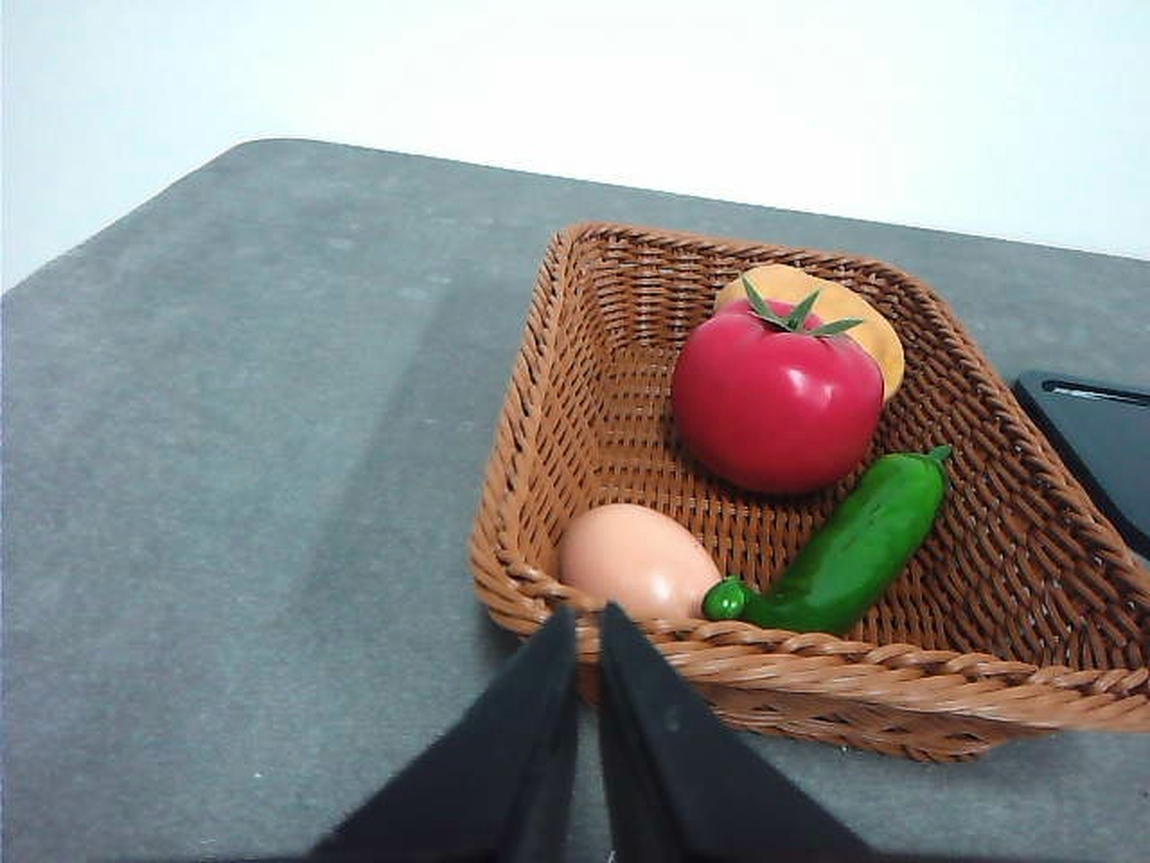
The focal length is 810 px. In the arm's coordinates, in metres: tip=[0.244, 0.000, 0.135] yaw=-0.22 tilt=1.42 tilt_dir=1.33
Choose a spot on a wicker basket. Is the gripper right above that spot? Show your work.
Wicker basket: at (539, 452)
Spot straight below the gripper: below the picture
Gap right in the picture ≈ -0.010 m
Gap up in the picture ≈ 0.132 m
Picture right, in the arm's axes = (cos(yaw), sin(yaw)) = (cos(-0.22), sin(-0.22)) = (0.976, -0.218)
Picture up, in the arm's axes = (-sin(yaw), cos(yaw)) = (0.218, 0.976)
Move = gap right * picture right + gap up * picture up = -0.010 * (0.976, -0.218) + 0.132 * (0.218, 0.976) = (0.019, 0.131) m
New position = tip + move = (0.244, 0.000) + (0.019, 0.131) = (0.263, 0.131) m
Length of the move = sqrt(0.019^2 + 0.131^2) = 0.132 m
Lined up (within 0.02 m)? 0.132 >= 0.02, so no
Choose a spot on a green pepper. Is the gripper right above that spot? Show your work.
Green pepper: at (859, 540)
Spot straight below the gripper: below the picture
Gap right in the picture ≈ 0.100 m
Gap up in the picture ≈ 0.130 m
Picture right, in the arm's axes = (cos(yaw), sin(yaw)) = (cos(-0.22), sin(-0.22)) = (0.976, -0.218)
Picture up, in the arm's axes = (-sin(yaw), cos(yaw)) = (0.218, 0.976)
Move = gap right * picture right + gap up * picture up = 0.100 * (0.976, -0.218) + 0.130 * (0.218, 0.976) = (0.126, 0.105) m
New position = tip + move = (0.244, 0.000) + (0.126, 0.105) = (0.370, 0.105) m
Length of the move = sqrt(0.126^2 + 0.105^2) = 0.164 m
Lined up (within 0.02 m)? 0.164 >= 0.02, so no
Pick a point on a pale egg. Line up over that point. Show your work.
Pale egg: at (631, 561)
Spot straight below the gripper: below the picture
Gap right in the picture ≈ 0.020 m
Gap up in the picture ≈ 0.100 m
Picture right, in the arm's axes = (cos(yaw), sin(yaw)) = (cos(-0.22), sin(-0.22)) = (0.976, -0.218)
Picture up, in the arm's axes = (-sin(yaw), cos(yaw)) = (0.218, 0.976)
Move = gap right * picture right + gap up * picture up = 0.020 * (0.976, -0.218) + 0.100 * (0.218, 0.976) = (0.041, 0.093) m
New position = tip + move = (0.244, 0.000) + (0.041, 0.093) = (0.285, 0.093) m
Length of the move = sqrt(0.041^2 + 0.093^2) = 0.102 m
Lined up to begin with (within 0.02 m)? 0.102 >= 0.02, so no
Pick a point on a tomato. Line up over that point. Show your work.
Tomato: at (775, 400)
Spot straight below the gripper: below the picture
Gap right in the picture ≈ 0.074 m
Gap up in the picture ≈ 0.175 m
Picture right, in the arm's axes = (cos(yaw), sin(yaw)) = (cos(-0.22), sin(-0.22)) = (0.976, -0.218)
Picture up, in the arm's axes = (-sin(yaw), cos(yaw)) = (0.218, 0.976)
Move = gap right * picture right + gap up * picture up = 0.074 * (0.976, -0.218) + 0.175 * (0.218, 0.976) = (0.110, 0.155) m
New position = tip + move = (0.244, 0.000) + (0.110, 0.155) = (0.354, 0.155) m
Length of the move = sqrt(0.110^2 + 0.155^2) = 0.190 m
Lined up to begin with (within 0.02 m)? 0.190 >= 0.02, so no
